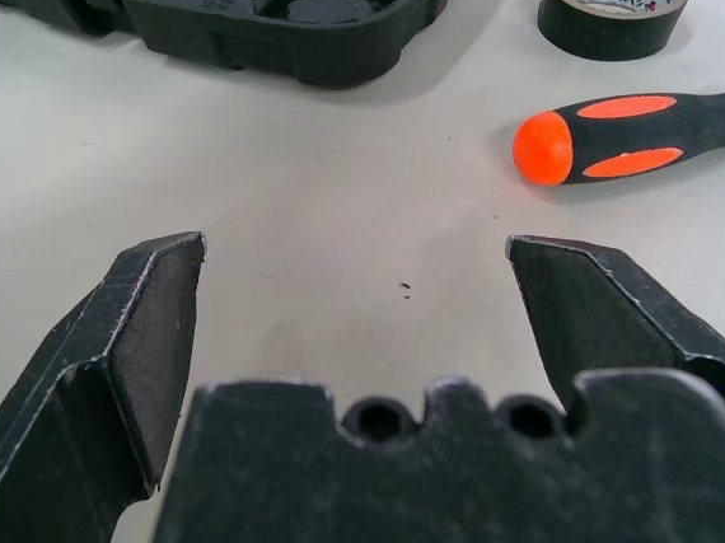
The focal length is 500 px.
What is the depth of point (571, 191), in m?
0.152
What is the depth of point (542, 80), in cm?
18.5
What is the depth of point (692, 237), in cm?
13.8
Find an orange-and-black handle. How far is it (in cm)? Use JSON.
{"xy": [606, 139], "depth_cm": 14.6}
